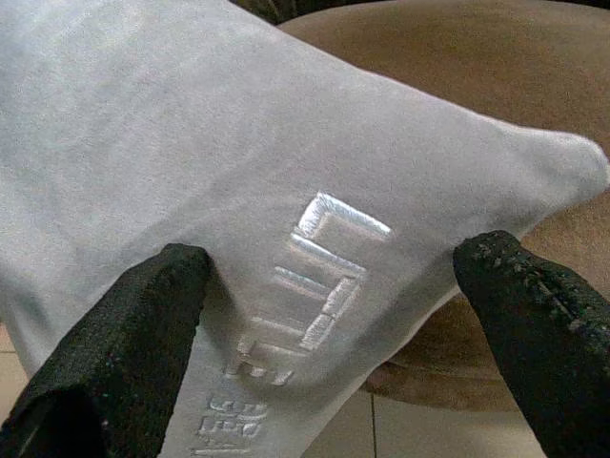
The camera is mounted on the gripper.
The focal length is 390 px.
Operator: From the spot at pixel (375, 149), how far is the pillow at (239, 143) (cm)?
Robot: Roughly 3.5cm.
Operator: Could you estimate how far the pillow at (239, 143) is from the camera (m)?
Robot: Roughly 0.099m.
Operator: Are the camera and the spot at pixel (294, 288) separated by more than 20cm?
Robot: No.
